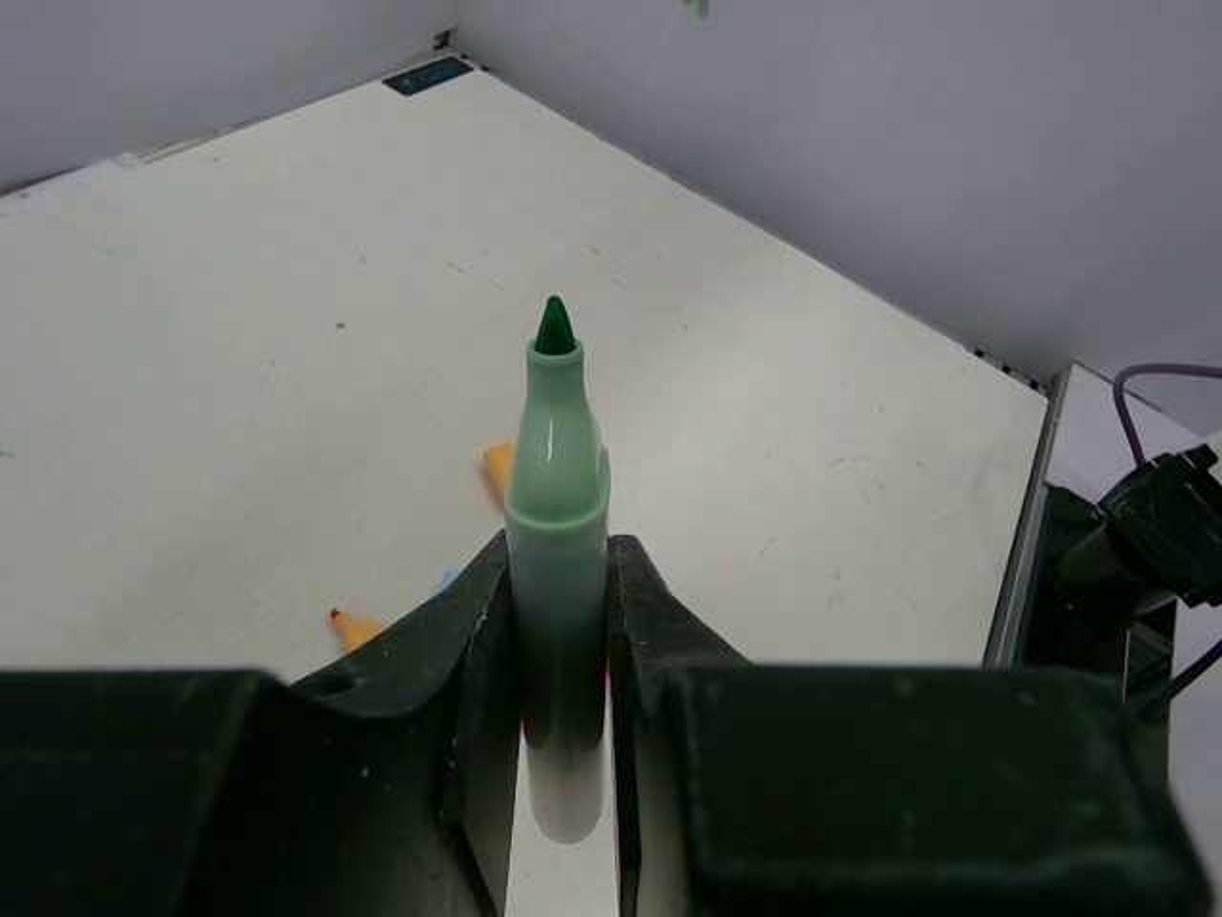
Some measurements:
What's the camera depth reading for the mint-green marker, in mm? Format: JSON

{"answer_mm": 100}

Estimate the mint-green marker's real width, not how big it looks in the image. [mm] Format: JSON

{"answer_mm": 14}

